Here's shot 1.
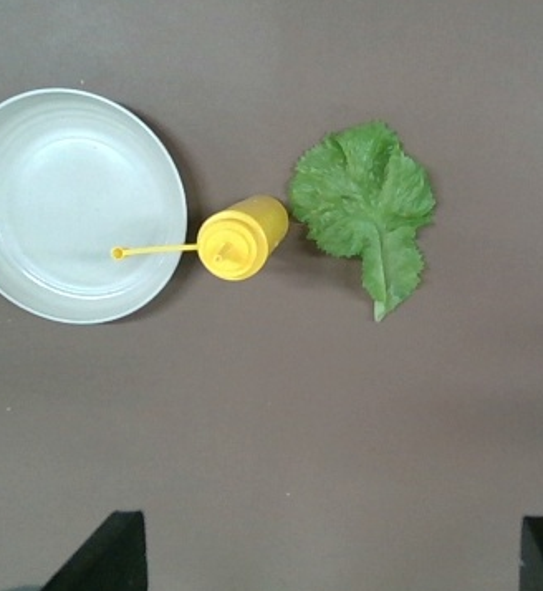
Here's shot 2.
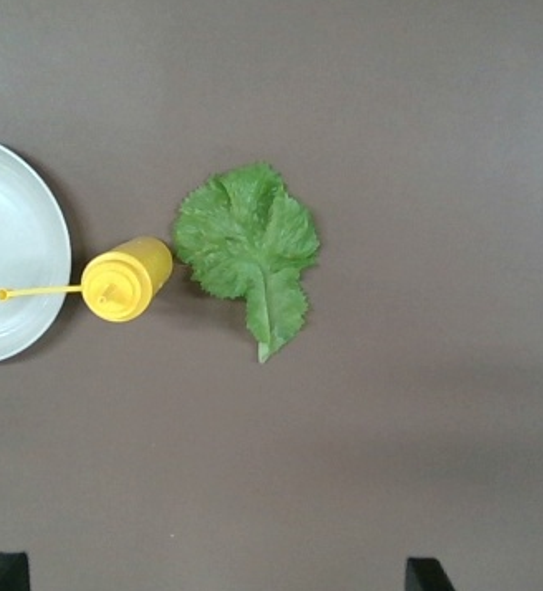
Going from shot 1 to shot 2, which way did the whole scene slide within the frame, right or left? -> left
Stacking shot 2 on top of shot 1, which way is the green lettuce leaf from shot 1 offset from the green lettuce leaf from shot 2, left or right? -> right
